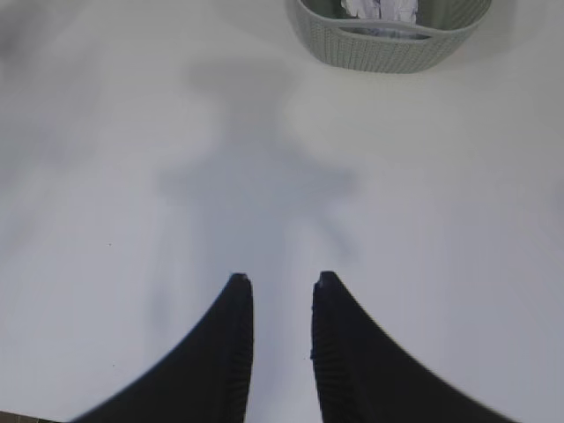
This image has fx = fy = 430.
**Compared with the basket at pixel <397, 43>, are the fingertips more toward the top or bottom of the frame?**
bottom

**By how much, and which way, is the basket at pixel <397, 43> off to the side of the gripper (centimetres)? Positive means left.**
-9.2

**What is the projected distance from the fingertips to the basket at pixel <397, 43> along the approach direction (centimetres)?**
23.8

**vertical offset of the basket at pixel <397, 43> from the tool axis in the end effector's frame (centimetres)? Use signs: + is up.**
4.2

